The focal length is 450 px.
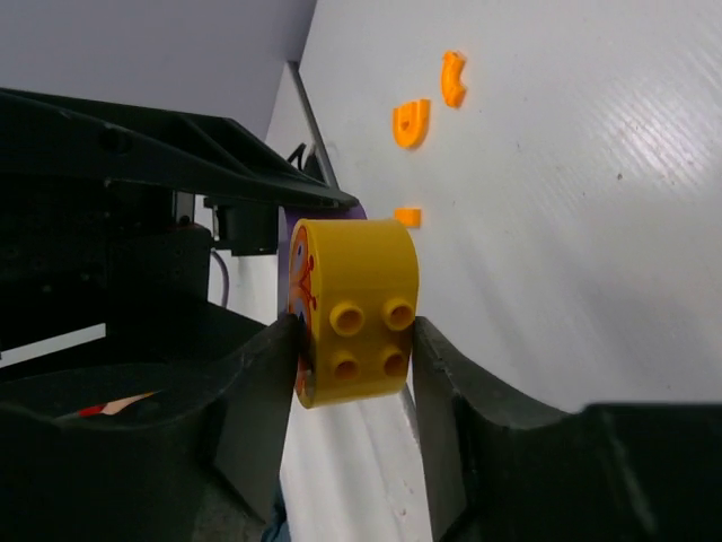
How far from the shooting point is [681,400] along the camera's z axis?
0.211 meters

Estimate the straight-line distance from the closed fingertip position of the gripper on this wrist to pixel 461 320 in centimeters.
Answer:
22.6

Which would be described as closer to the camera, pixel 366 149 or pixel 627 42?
pixel 627 42

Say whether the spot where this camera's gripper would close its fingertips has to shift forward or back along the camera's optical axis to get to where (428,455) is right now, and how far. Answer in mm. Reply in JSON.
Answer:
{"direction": "back", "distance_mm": 36}

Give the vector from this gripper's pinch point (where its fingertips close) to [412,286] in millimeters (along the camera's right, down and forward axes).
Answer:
(18, -13, -17)

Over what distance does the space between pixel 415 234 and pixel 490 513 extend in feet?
1.169

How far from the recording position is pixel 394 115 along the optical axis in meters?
0.421

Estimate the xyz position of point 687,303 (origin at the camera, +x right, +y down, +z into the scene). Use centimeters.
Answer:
(15.0, 1.6, 20.7)

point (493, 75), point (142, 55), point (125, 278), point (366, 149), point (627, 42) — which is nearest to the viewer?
point (125, 278)

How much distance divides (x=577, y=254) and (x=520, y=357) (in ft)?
0.274

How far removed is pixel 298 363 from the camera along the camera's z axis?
15.0 centimetres

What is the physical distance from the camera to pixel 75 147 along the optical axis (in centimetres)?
13.1

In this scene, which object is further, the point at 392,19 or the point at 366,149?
the point at 366,149

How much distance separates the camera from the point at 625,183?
23.0cm

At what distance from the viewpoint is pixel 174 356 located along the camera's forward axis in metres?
0.171

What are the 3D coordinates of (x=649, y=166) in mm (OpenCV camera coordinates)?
(139, -51, 219)

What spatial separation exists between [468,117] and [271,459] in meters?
0.296

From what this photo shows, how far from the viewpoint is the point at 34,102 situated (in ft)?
0.407

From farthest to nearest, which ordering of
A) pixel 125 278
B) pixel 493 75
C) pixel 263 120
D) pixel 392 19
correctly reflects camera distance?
pixel 263 120, pixel 392 19, pixel 493 75, pixel 125 278

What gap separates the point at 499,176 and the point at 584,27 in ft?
0.332

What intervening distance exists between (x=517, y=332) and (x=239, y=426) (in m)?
0.252

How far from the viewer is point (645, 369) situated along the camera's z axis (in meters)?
0.226

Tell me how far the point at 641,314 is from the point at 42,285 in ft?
0.887

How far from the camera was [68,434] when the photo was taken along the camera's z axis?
43 mm

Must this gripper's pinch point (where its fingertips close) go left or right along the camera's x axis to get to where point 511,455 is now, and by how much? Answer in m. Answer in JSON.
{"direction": "right", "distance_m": 0.020}

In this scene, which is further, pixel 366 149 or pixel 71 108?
pixel 366 149

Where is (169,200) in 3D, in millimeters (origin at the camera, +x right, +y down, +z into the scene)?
(-88, -30, 195)
